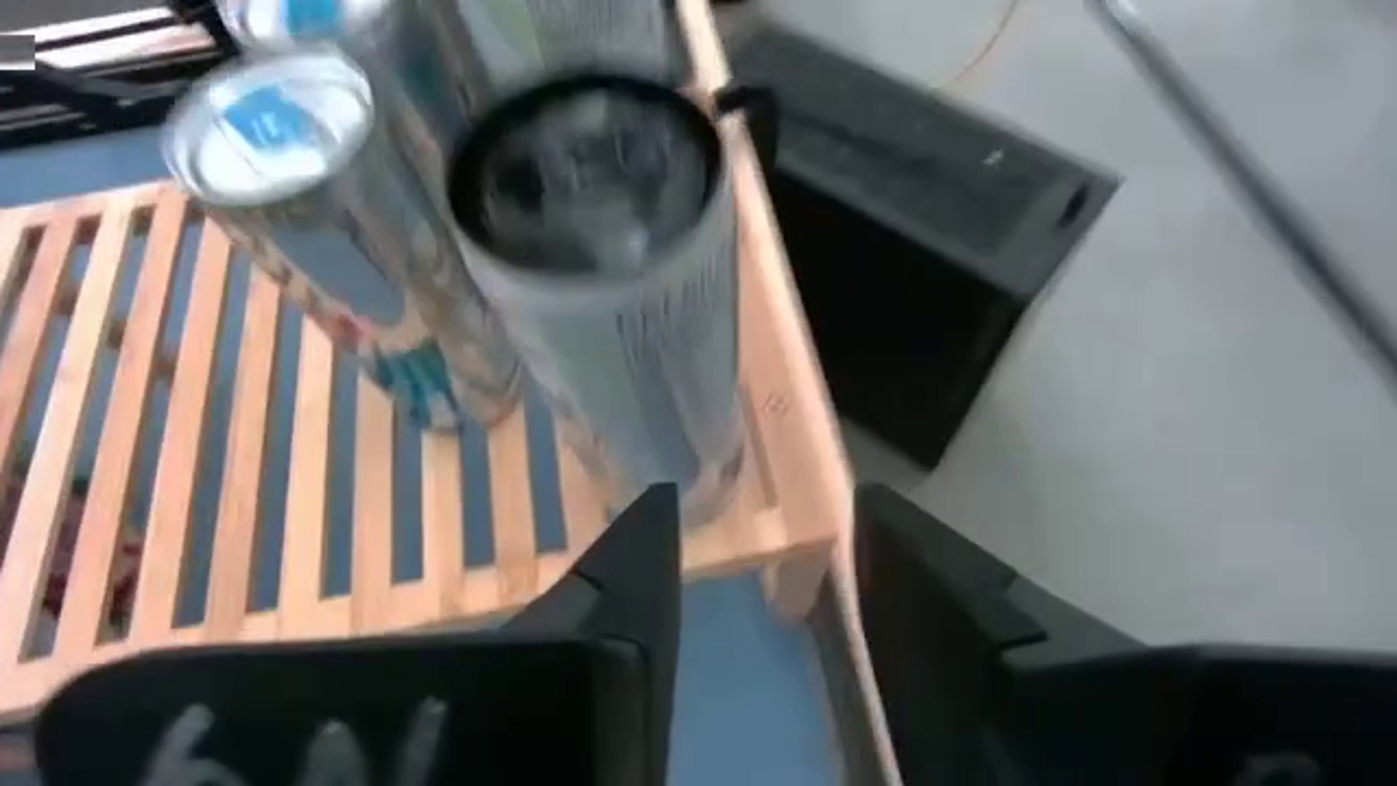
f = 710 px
The overall length of the silvery can at [284, 156] works out to 5 inches.
To fit around the silvery can at [284, 156], the fingers should spread 2 inches.
